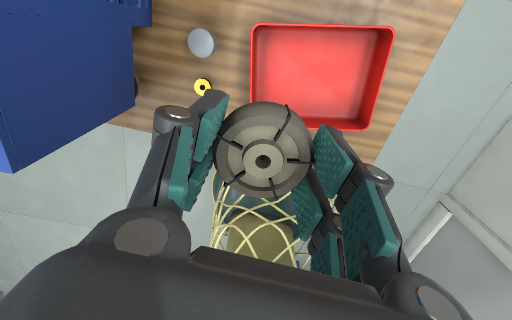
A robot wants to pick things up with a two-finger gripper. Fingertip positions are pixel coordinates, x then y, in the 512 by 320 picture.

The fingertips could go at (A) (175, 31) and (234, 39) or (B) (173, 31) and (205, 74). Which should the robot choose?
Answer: A

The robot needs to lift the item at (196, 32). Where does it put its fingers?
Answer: [[199, 18], [209, 64]]

